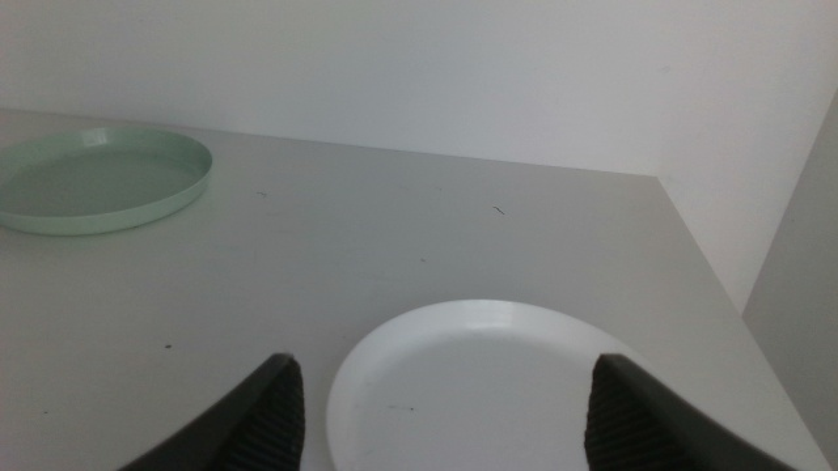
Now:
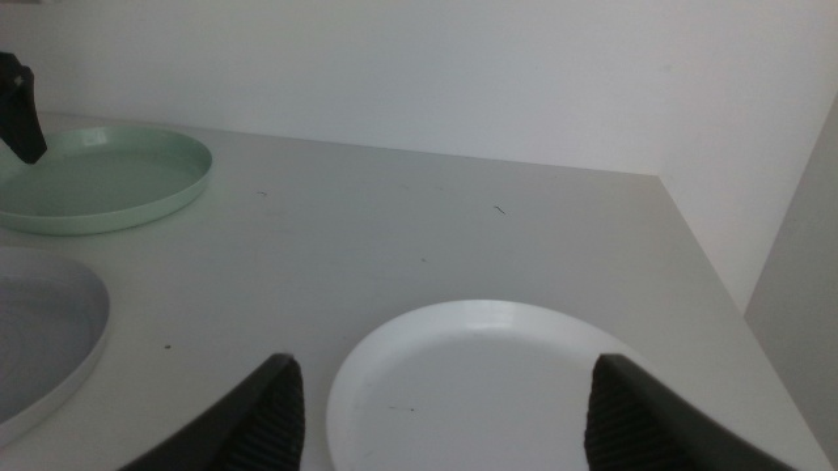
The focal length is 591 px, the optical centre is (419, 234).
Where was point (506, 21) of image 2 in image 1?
[504, 22]
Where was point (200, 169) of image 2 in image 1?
[201, 170]
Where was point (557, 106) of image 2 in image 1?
[555, 107]
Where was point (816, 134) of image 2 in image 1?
[814, 134]
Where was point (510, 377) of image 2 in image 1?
[509, 376]
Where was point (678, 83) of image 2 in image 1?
[677, 83]
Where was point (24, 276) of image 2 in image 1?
[24, 277]
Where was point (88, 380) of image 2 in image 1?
[89, 379]
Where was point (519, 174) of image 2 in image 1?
[518, 175]
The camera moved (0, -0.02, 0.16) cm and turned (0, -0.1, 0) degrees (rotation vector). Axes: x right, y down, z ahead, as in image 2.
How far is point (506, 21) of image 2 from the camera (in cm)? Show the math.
Match in image 1: (504, 22)
Lens distortion: small
Corrected for the turn = (504, 22) rotated by (0, 0.1, 0) degrees = (505, 22)
Disparity in x = 505 - 506 = -1 px, too small to triangulate
Estimated depth ≈ 58.3 cm
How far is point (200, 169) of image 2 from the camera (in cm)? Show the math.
Match in image 1: (201, 170)
Lens distortion: small
Corrected for the turn = (201, 170) rotated by (0, 0.1, 0) degrees = (202, 170)
Disparity in x = 202 - 200 = 2 px, too small to triangulate
Estimated depth ≈ 56.0 cm
